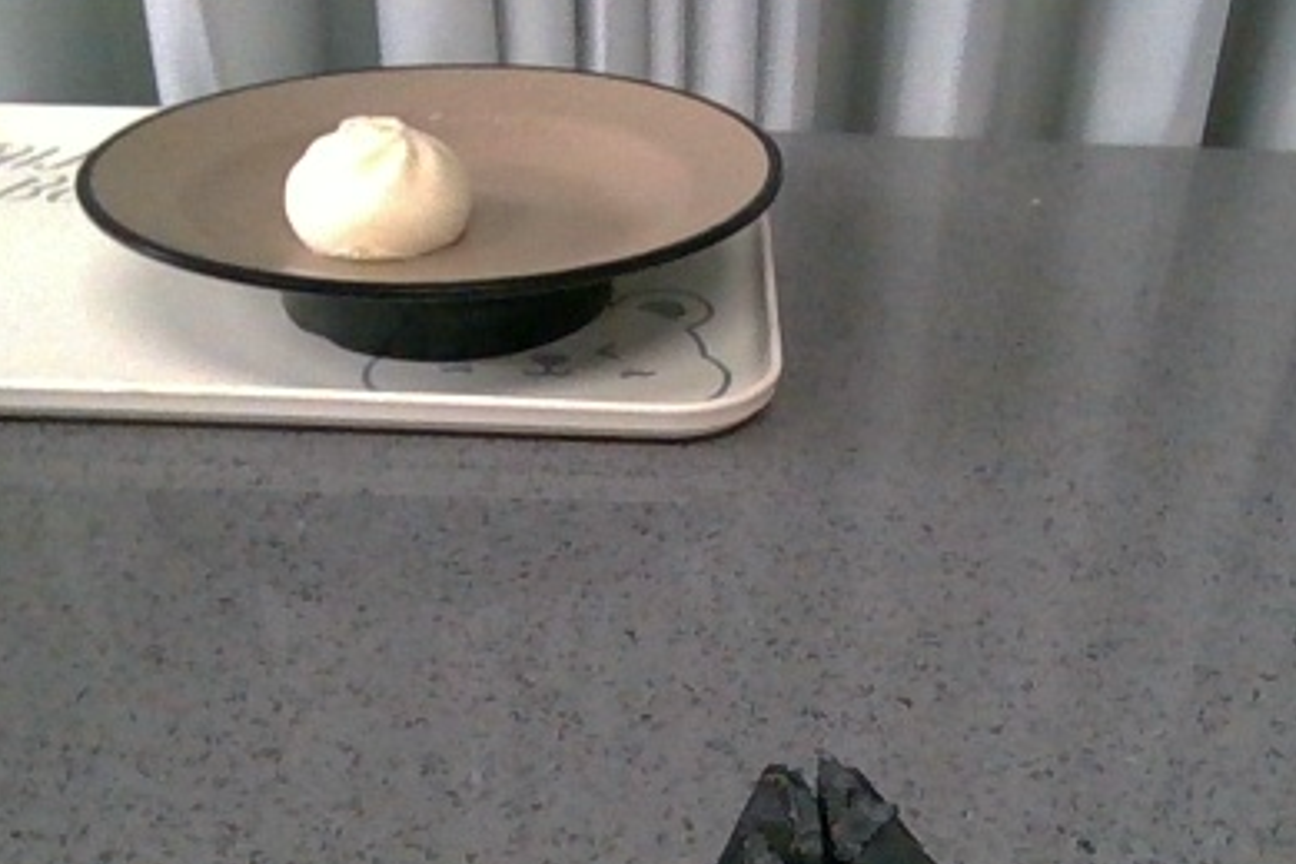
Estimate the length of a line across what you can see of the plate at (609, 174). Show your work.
Real size ≈ 20.0 cm
Edge pixels: (88, 212), (762, 212)
Size in pixels = 762 - 88 = 674 px
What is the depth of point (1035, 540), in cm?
34.9
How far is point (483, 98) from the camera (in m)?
0.535
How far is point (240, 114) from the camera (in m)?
0.490
